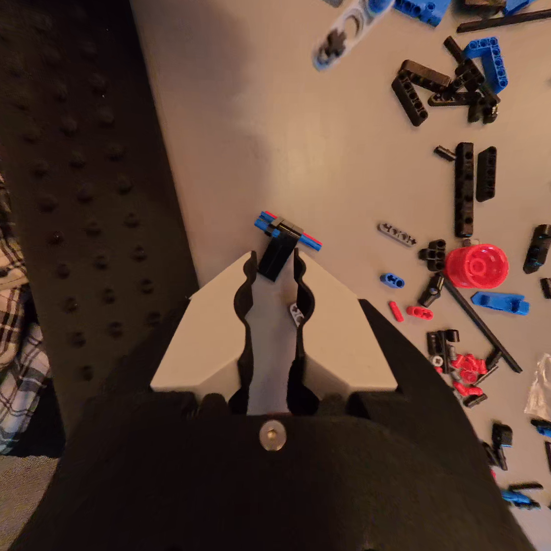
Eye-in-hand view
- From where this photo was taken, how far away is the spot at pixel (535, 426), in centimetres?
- I'd say 17 cm.
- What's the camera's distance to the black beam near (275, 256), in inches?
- 6 in from the camera.
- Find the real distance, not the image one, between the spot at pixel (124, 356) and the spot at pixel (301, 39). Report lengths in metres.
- I get 0.26 m.
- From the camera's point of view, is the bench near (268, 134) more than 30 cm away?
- No
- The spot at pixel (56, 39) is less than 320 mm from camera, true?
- Yes
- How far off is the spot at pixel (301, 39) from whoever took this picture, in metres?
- It's roughly 0.17 m from the lens.
